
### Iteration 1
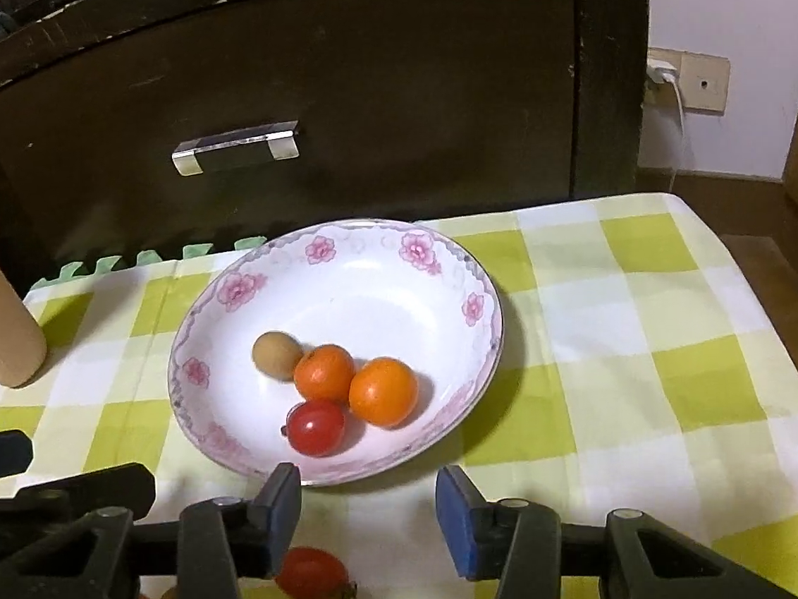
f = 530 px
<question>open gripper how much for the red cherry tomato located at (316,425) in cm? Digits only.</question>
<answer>2.9</answer>

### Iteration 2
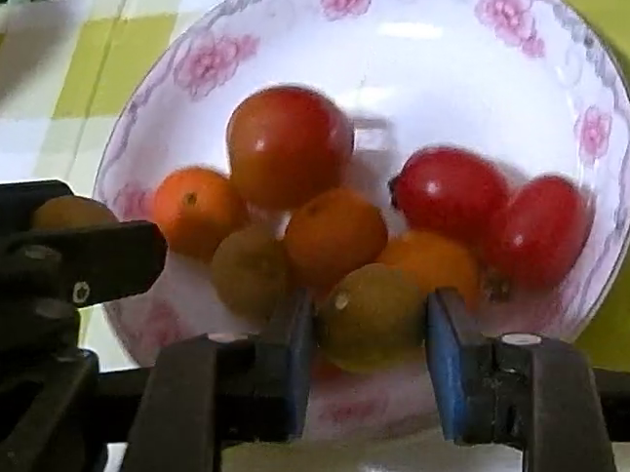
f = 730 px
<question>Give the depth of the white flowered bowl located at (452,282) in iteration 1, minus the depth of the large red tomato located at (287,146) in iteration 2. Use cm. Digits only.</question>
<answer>7.0</answer>
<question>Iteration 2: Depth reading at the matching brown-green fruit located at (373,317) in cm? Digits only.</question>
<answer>13.7</answer>
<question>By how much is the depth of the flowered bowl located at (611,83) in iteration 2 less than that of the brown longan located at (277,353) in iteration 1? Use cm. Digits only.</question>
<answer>5.9</answer>
